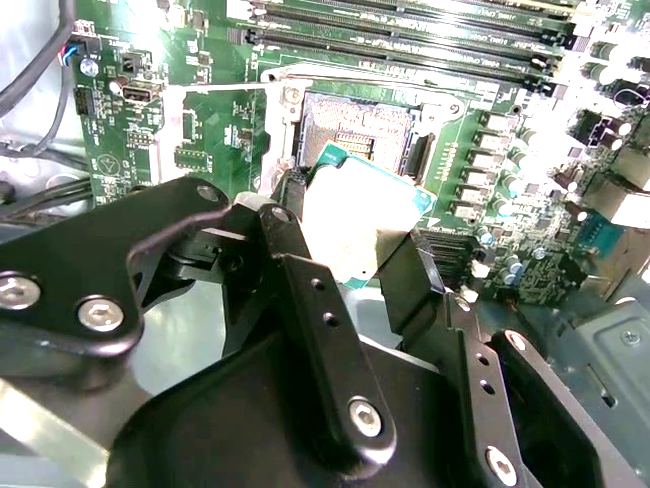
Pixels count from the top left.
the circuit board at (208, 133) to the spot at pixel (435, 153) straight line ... 5 inches.
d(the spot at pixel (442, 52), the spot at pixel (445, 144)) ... 2 inches.
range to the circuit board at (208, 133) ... 8 inches.
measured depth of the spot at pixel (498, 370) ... 4 inches.
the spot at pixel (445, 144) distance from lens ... 8 inches.
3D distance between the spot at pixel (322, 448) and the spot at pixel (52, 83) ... 9 inches.
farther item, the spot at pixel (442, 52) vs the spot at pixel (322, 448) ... The spot at pixel (442, 52).
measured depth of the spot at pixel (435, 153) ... 9 inches.
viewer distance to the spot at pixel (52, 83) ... 8 inches.
